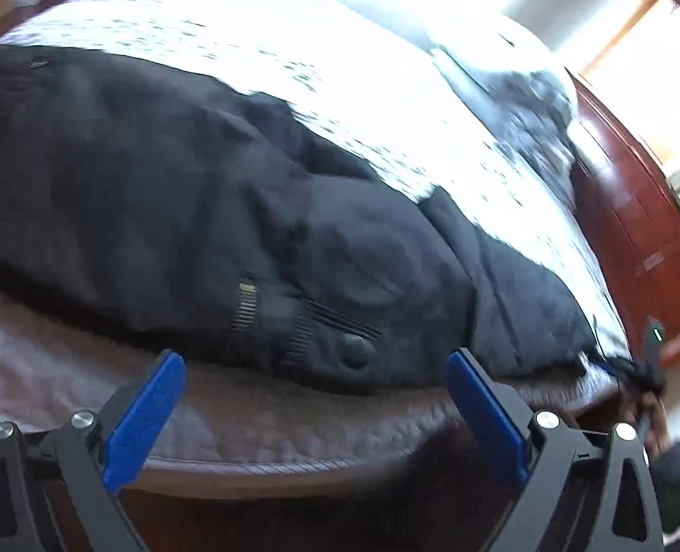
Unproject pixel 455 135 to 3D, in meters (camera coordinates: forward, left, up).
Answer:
(0.767, -0.316, 0.370)

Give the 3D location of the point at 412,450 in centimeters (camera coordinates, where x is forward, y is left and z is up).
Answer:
(22.9, -6.0, -14.0)

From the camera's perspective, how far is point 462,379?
0.329ft

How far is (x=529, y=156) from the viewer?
117.0cm

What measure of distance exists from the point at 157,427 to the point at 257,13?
86.4 centimetres

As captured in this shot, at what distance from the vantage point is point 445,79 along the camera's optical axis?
1230 mm

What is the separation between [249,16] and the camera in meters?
0.534

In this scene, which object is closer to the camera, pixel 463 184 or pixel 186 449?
pixel 186 449

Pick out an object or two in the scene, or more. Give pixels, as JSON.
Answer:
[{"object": "black pants", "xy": [187, 213]}, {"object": "dark wooden headboard", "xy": [640, 213]}]

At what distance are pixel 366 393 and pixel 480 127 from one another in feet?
3.783

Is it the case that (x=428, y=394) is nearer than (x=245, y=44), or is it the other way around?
(x=428, y=394)

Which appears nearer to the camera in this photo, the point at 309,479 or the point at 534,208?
the point at 309,479

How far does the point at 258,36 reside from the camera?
0.479 metres

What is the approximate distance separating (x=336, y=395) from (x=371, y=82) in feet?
2.250

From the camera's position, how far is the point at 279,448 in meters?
0.177

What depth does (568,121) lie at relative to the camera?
1.072m

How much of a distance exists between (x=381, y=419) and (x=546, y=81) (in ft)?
4.461

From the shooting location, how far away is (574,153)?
1.239 metres
